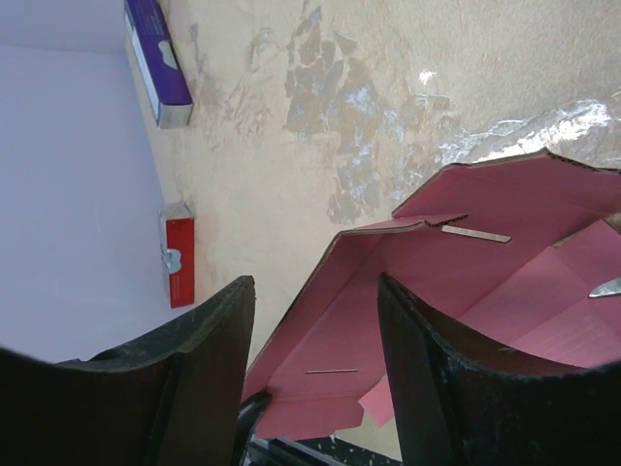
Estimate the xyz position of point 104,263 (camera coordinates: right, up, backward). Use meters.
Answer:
(-0.376, -0.043, -0.665)

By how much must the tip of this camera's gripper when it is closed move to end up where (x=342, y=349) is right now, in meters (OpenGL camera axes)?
(0.013, -0.036, -0.039)

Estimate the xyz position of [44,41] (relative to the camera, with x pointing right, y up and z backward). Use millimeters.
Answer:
(-508, 366, -700)

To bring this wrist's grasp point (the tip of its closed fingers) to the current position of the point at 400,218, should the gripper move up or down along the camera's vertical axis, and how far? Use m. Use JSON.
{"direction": "up", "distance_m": 0.024}

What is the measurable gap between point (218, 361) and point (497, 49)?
162 mm

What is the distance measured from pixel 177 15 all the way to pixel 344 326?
1.570 ft

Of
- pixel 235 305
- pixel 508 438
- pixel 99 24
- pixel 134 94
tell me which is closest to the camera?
pixel 508 438

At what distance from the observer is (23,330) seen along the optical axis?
0.59m

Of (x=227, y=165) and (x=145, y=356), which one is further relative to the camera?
(x=227, y=165)

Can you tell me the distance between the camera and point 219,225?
19.19 inches

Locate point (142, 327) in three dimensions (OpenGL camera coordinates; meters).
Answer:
(-0.310, -0.156, -0.668)

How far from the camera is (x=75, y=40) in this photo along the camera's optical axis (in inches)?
28.20

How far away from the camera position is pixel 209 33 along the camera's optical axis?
0.40 m

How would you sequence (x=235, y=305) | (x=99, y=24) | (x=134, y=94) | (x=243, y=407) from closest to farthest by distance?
(x=235, y=305), (x=243, y=407), (x=99, y=24), (x=134, y=94)

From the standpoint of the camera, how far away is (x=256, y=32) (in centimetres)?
31.8

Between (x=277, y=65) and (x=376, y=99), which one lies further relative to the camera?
(x=277, y=65)

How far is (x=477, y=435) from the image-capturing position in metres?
0.06

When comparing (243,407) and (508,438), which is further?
(243,407)

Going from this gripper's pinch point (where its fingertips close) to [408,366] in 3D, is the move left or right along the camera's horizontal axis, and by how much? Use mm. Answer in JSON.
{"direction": "right", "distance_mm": 24}

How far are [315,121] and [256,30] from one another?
0.365 ft

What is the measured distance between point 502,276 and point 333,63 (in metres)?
0.17

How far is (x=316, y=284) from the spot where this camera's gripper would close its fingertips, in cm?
1.4

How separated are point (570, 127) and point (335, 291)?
108 mm

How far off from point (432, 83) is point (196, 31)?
1.135ft

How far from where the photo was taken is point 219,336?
3.78 inches

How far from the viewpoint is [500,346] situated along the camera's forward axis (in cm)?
8.1

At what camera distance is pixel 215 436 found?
9.3cm
